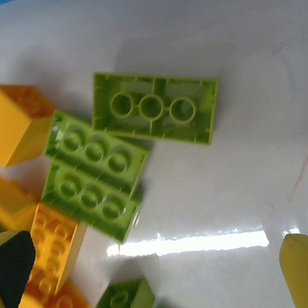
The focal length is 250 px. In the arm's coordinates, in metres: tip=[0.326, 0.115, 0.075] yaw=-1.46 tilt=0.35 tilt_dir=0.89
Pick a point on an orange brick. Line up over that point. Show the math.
Orange brick: pixel (9, 122)
Spot straight below the gripper: (181, 187)
Offset right in the image ≈ -0.093 m
Offset up in the image ≈ 0.041 m
Image right, in the arm's axes = (cos(yaw), sin(yaw)) = (cos(-1.46), sin(-1.46)) = (0.111, -0.994)
Image up, in the arm's axes = (-sin(yaw), cos(yaw)) = (0.994, 0.111)
Move = offset right · image right + offset up · image up = -0.093 · (0.111, -0.994) + 0.041 · (0.994, 0.111) = (0.030, 0.097) m
Goal = tip + move = (0.326, 0.115) + (0.030, 0.097) = (0.356, 0.212) m
Distance to move = √(0.030² + 0.097²) = 0.102 m
Already lined up (within 0.02 m)? 0.102 ≥ 0.02, so no
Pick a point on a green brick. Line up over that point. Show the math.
Green brick: pixel (153, 109)
Spot straight below the gripper: (181, 187)
Offset right in the image ≈ -0.015 m
Offset up in the image ≈ 0.047 m
Image right, in the arm's axes = (cos(yaw), sin(yaw)) = (cos(-1.46), sin(-1.46)) = (0.111, -0.994)
Image up, in the arm's axes = (-sin(yaw), cos(yaw)) = (0.994, 0.111)
Move = offset right · image right + offset up · image up = -0.015 · (0.111, -0.994) + 0.047 · (0.994, 0.111) = (0.045, 0.020) m
Goal = tip + move = (0.326, 0.115) + (0.045, 0.020) = (0.371, 0.135) m
Distance to move = √(0.045² + 0.020²) = 0.049 m
Already lined up (within 0.02 m)? 0.049 ≥ 0.02, so no
